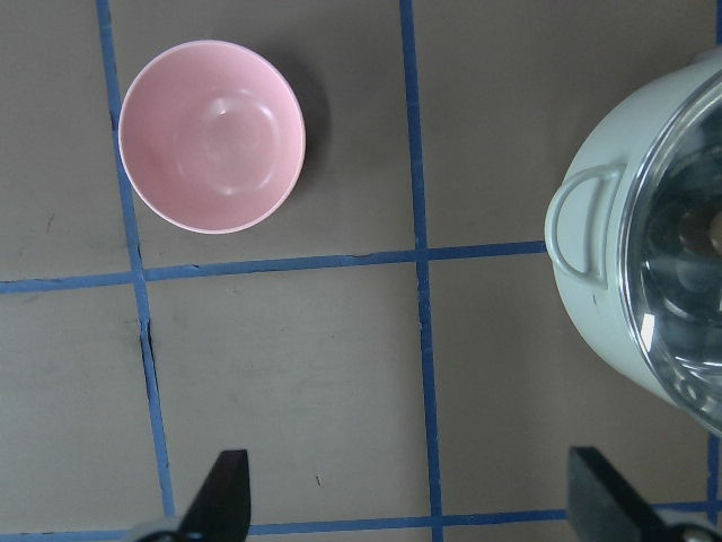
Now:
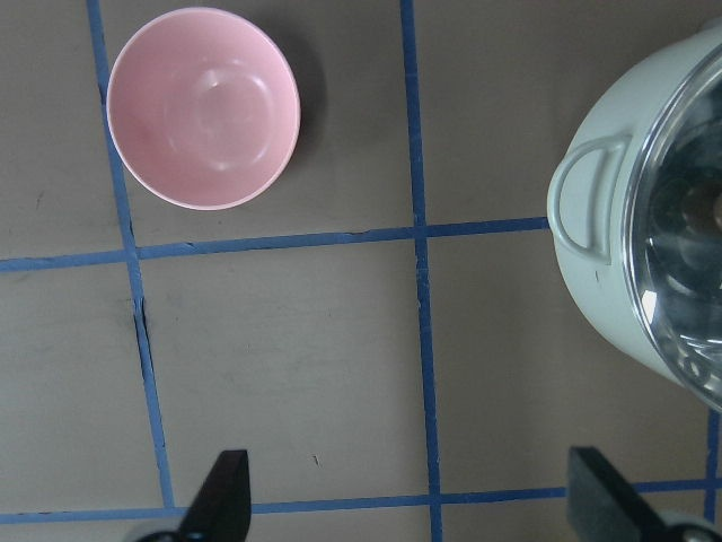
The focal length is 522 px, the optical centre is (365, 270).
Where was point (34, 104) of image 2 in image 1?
[47, 130]
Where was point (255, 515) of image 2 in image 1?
[255, 534]
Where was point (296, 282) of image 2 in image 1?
[299, 304]
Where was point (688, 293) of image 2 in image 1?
[685, 316]
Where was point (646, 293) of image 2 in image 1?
[643, 316]
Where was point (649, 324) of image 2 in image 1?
[645, 347]
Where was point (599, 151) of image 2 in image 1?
[595, 179]
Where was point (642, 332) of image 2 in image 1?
[639, 355]
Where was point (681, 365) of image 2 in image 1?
[678, 387]
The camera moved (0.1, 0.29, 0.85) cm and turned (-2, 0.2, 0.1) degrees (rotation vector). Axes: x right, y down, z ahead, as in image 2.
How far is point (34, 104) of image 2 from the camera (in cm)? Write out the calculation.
Same point in image 1: (47, 130)
Lens distortion: small
Without the rotation = (47, 130) rotated by (2, -0.2, -0.1) degrees = (41, 111)
Parallax in x = 41 − 34 = 7 px, too small to triangulate
Depth by eye ≈ 41.7 cm
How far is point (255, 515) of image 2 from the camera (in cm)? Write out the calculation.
Same point in image 1: (255, 534)
Lens distortion: small
Without the rotation = (255, 534) rotated by (2, -0.2, -0.1) degrees = (255, 512)
Parallax in y = 512 − 515 = -3 px, too small to triangulate
Depth by eye ≈ 47.3 cm
